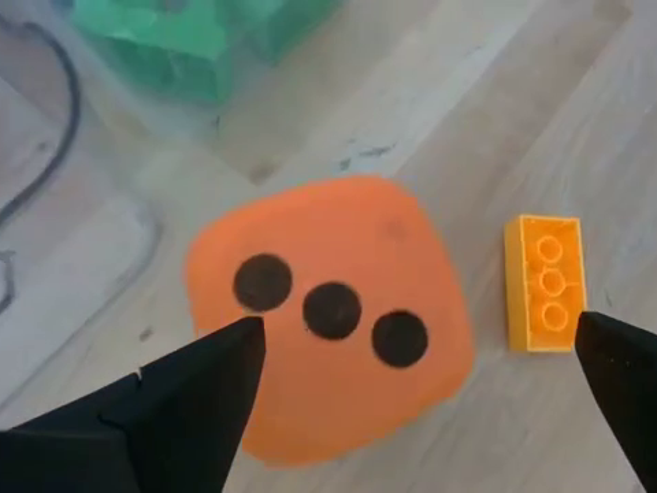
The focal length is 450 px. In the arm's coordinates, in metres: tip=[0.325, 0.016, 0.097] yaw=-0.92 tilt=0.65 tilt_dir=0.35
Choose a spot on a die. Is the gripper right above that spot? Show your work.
Die: at (333, 315)
Going straight down, the gripper lands at: (396, 335)
Gap right in the picture ≈ -0.018 m
Gap up in the picture ≈ 0.006 m
Picture right, in the arm's axes = (cos(yaw), sin(yaw)) = (cos(-0.92), sin(-0.92)) = (0.606, -0.796)
Picture up, in the arm's axes = (-sin(yaw), cos(yaw)) = (0.796, 0.606)
Move = gap right * picture right + gap up * picture up = -0.018 * (0.606, -0.796) + 0.006 * (0.796, 0.606) = (-0.006, 0.018) m
New position = tip + move = (0.325, 0.016) + (-0.006, 0.018) = (0.319, 0.034) m
Length of the move = sqrt((-0.006)^2 + 0.018^2) = 0.019 m
Lined up (within 0.02 m)? 0.019 < 0.02, so yes
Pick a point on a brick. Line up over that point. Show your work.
Brick: at (545, 281)
Going straight down, the gripper lands at: (396, 335)
Gap right in the picture ≈ 0.091 m
Gap up in the picture ≈ 0.032 m
Picture right, in the arm's axes = (cos(yaw), sin(yaw)) = (cos(-0.92), sin(-0.92)) = (0.606, -0.796)
Picture up, in the arm's axes = (-sin(yaw), cos(yaw)) = (0.796, 0.606)
Move = gap right * picture right + gap up * picture up = 0.091 * (0.606, -0.796) + 0.032 * (0.796, 0.606) = (0.081, -0.053) m
New position = tip + move = (0.325, 0.016) + (0.081, -0.053) = (0.406, -0.037) m
Length of the move = sqrt(0.081^2 + (-0.053)^2) = 0.097 m
Lined up before the move (within 0.02 m)? 0.097 >= 0.02, so no
